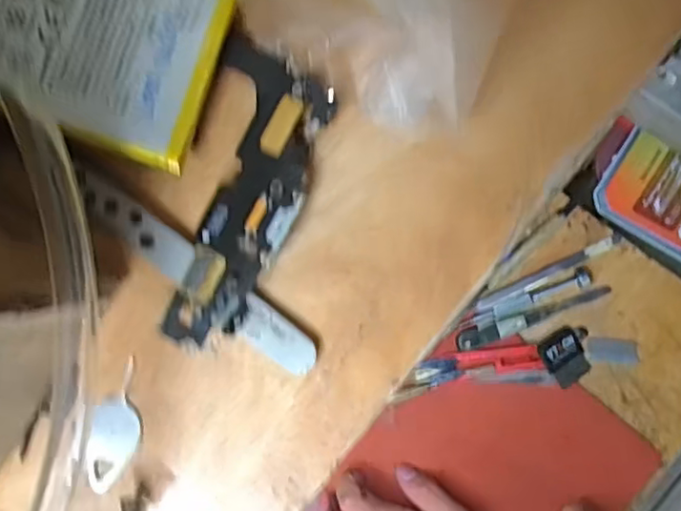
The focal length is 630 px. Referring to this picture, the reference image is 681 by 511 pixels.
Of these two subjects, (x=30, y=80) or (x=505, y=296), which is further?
(x=505, y=296)

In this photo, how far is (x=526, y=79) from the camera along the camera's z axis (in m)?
0.148

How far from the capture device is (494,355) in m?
0.515

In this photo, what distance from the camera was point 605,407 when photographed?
51.4cm

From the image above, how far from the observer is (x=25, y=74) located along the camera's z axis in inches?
5.44

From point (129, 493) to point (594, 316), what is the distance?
1.475 ft

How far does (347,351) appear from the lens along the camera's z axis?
0.149m

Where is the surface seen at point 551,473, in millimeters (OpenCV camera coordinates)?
(171, 177, 513)

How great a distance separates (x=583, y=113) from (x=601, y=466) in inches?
17.40

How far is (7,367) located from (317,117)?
8.3 centimetres

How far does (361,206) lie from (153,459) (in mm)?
79

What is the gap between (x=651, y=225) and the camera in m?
0.523

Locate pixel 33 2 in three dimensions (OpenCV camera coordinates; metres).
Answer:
(-0.068, -0.056, 0.140)

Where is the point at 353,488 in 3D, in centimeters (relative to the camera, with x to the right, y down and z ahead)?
(1.0, 18.3, 49.7)

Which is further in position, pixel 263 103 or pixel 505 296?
pixel 505 296

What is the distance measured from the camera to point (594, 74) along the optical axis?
145 millimetres

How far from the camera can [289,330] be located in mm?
149

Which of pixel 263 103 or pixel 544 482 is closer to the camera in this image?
pixel 263 103

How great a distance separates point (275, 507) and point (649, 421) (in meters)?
0.454

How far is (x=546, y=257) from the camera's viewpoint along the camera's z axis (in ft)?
1.715

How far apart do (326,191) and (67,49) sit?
6.6 cm
